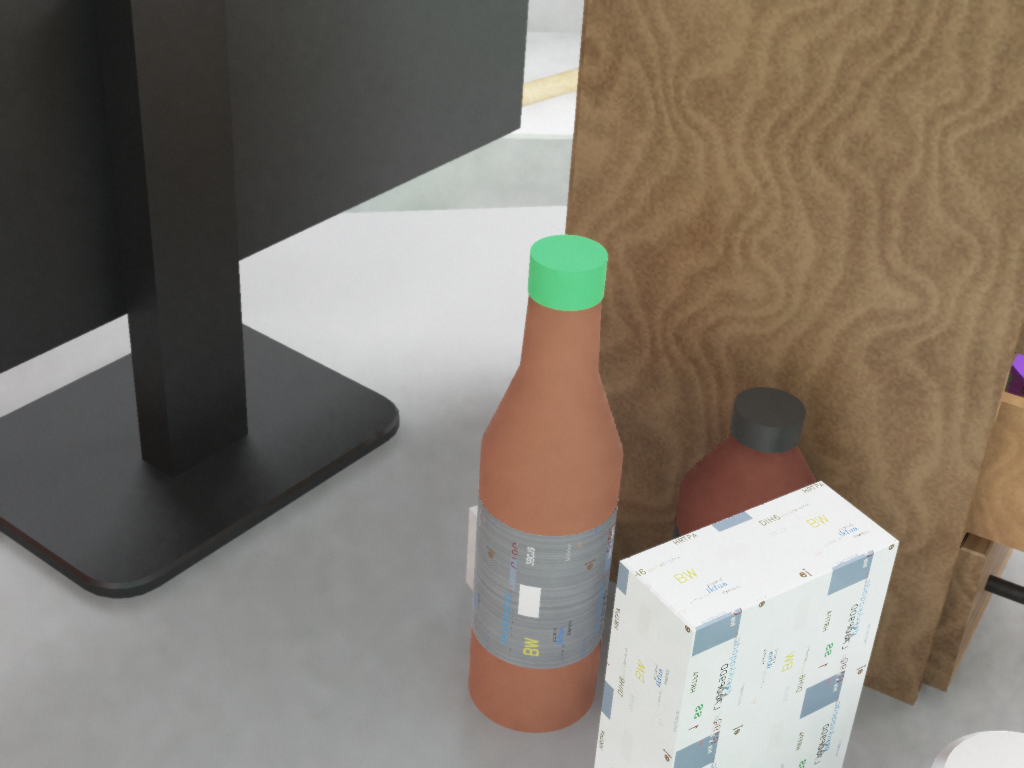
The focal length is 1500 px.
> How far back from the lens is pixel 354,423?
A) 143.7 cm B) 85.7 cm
B)
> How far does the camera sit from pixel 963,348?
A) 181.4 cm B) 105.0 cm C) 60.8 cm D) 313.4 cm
C)
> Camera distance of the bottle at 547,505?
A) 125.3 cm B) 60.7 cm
B)
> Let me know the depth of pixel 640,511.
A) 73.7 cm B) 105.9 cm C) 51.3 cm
A)
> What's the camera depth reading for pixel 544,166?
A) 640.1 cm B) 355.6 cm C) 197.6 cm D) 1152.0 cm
C)
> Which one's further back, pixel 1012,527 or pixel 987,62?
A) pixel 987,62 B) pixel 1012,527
B)
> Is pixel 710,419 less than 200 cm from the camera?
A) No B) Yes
B)
